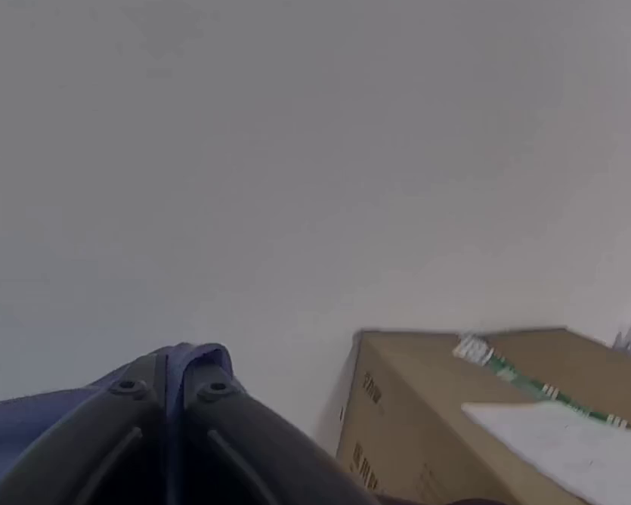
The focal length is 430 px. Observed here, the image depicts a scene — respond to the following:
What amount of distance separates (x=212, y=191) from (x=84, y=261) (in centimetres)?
27.6

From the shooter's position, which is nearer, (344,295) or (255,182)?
(255,182)

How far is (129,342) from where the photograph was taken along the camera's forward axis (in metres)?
0.75

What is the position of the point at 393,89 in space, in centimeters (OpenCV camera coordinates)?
(16.5, -30.6, 80.6)

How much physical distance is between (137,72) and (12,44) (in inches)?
10.92

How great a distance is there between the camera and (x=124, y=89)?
689 millimetres

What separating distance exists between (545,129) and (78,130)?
99.9cm

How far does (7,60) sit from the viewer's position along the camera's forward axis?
619mm

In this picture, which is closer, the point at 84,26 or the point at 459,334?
the point at 84,26

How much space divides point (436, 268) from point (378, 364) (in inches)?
9.32

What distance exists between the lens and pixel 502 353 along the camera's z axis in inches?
31.14

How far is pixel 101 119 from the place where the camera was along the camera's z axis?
2.252 feet

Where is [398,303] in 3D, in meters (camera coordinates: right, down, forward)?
(0.168, 0.102, 0.866)

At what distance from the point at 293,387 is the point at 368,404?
0.515 ft

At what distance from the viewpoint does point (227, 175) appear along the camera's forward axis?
29.75 inches

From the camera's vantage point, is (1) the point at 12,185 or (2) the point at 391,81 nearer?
(1) the point at 12,185

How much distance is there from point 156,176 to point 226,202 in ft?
0.45

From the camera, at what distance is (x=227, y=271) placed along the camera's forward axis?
77.9 centimetres

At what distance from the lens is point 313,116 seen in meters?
0.78

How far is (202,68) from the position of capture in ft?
2.36

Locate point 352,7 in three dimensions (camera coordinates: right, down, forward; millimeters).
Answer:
(101, -470, 770)
